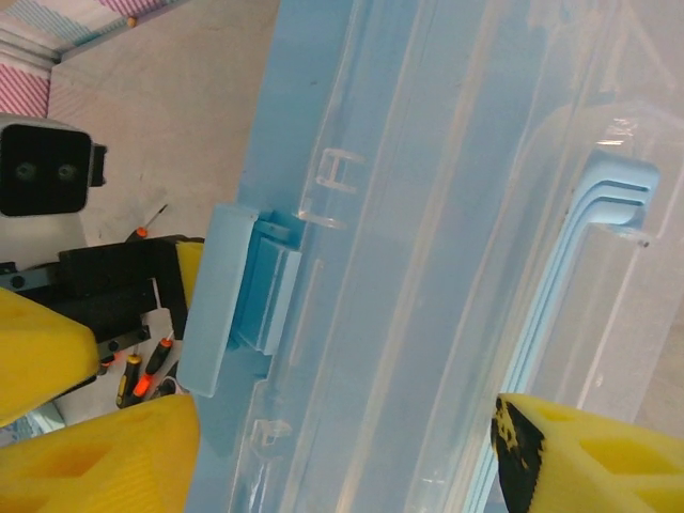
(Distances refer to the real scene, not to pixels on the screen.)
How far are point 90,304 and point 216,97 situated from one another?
26.3 centimetres

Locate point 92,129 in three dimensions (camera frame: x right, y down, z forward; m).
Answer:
(-0.335, -0.176, 0.570)

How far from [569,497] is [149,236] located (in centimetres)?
47.6

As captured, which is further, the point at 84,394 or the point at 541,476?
the point at 84,394

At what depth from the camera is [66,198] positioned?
203 mm

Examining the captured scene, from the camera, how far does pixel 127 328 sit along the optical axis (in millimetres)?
241

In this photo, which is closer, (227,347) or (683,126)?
(227,347)

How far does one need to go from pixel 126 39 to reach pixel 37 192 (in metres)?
0.437

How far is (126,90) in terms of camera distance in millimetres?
518

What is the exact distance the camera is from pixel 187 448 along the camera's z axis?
0.288ft

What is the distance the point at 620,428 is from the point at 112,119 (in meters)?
0.609

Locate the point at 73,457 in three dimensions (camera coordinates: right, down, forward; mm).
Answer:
(-45, 34, 71)

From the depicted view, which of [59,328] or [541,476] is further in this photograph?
[59,328]

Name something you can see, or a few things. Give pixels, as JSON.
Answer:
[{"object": "clear lid", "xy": [428, 268]}]

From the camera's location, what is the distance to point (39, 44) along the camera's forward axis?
0.663m

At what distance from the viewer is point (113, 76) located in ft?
1.778

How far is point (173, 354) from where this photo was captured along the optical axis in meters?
0.429

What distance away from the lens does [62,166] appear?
0.646 ft
